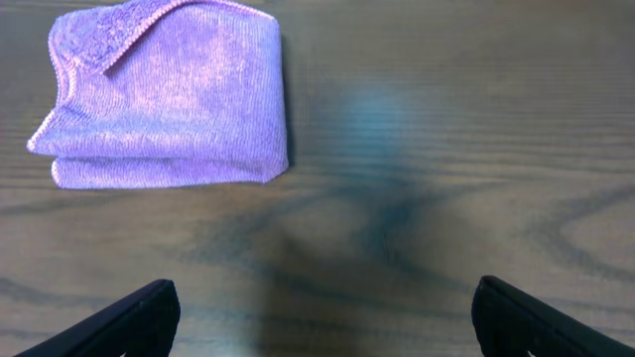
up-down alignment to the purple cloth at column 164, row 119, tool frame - 1.9 centimeters up.
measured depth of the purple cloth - 19.7 centimeters.
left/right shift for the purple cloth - 9.5 centimeters left.
